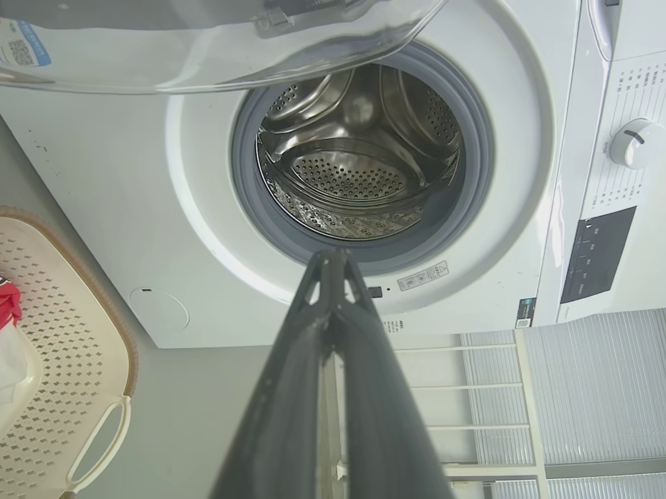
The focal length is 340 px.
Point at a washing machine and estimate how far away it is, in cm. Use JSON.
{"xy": [372, 177], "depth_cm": 88.2}
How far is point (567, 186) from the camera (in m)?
0.43
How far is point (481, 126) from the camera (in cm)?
41.1
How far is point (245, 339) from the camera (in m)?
0.65
